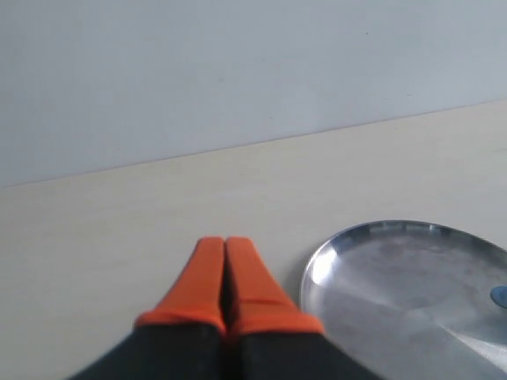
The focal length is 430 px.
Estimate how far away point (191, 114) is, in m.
0.680
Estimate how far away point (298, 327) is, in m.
0.075
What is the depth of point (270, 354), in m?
0.067
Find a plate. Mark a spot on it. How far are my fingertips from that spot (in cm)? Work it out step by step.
Where the fingertips would meet: at (229, 270), depth ≈ 12.0 cm
Plate: at (398, 289), depth ≈ 46.3 cm
Forward = object depth - fingertip depth = 46.3 - 12.0 = 34.3 cm
Right of the fingertips ≈ 18.3 cm
Down from the fingertips ≈ 11.0 cm
Total distance = √(forward² + right² + down²) = √(34.3² + 18.3² + 11.0²) = 40.4 cm
